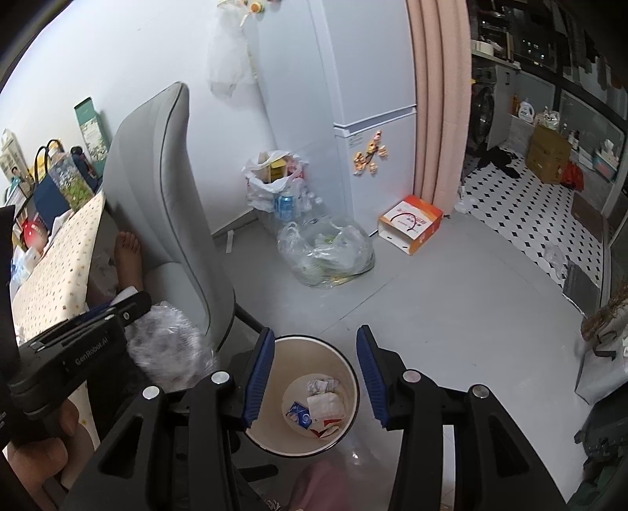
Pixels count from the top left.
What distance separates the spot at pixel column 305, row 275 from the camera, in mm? approx. 980 millimeters
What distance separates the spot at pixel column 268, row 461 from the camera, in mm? approx. 616 millimeters
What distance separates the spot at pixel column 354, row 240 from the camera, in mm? approx. 825 millimeters
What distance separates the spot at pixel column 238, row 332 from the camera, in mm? approx. 938 millimeters
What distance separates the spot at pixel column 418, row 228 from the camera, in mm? approx. 994 millimeters
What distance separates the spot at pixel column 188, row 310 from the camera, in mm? approx. 519 millimeters
